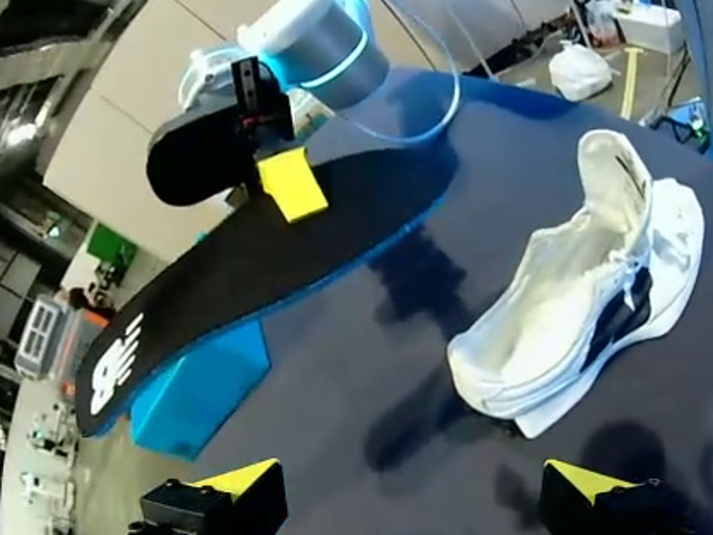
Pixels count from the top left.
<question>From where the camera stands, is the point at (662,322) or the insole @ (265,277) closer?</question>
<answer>the insole @ (265,277)</answer>
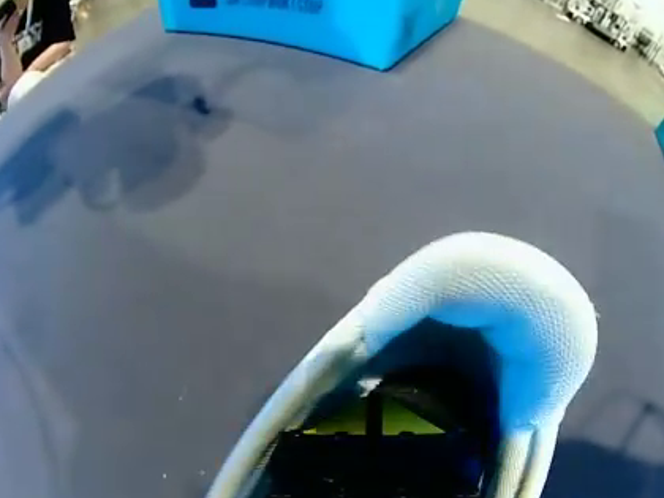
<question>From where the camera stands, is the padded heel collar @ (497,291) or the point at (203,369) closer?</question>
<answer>the padded heel collar @ (497,291)</answer>
